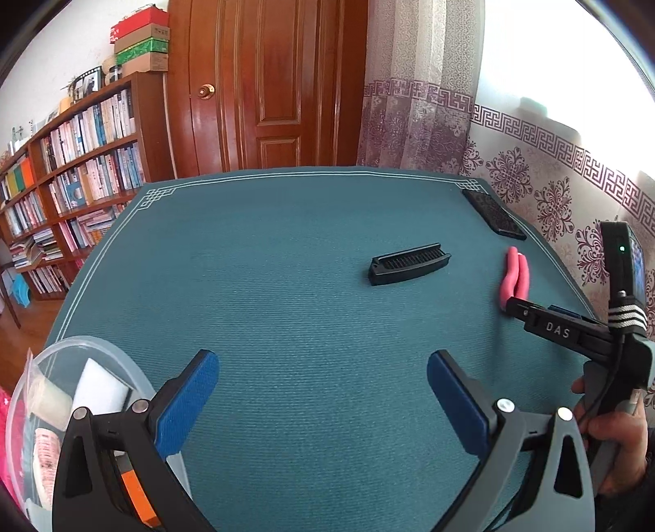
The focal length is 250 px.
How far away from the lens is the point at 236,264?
251 mm

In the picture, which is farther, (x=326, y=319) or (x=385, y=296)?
(x=385, y=296)

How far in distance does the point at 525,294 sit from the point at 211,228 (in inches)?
15.32

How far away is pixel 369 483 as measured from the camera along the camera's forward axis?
11.6 cm

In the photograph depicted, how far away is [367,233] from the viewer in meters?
0.301

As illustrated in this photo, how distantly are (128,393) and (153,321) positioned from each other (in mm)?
89

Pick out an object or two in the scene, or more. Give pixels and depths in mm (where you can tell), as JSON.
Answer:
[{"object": "clear plastic container", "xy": [102, 360]}, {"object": "teal worktop", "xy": [286, 286], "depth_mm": 232}]

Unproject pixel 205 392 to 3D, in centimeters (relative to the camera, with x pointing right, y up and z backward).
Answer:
(-5.0, -4.8, -9.1)

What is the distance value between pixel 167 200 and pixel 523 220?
0.676 m

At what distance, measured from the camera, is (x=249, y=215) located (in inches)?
12.67

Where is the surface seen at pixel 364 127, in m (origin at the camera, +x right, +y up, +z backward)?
(0.156, 0.565, -0.800)

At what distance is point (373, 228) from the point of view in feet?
1.015

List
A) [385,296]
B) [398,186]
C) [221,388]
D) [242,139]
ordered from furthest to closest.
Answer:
[242,139] → [398,186] → [385,296] → [221,388]

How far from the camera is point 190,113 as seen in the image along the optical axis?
794mm

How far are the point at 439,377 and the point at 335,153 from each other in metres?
1.120

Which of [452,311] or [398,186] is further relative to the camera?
[398,186]

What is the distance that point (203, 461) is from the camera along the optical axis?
0.117 meters

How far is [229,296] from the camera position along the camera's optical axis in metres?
0.221
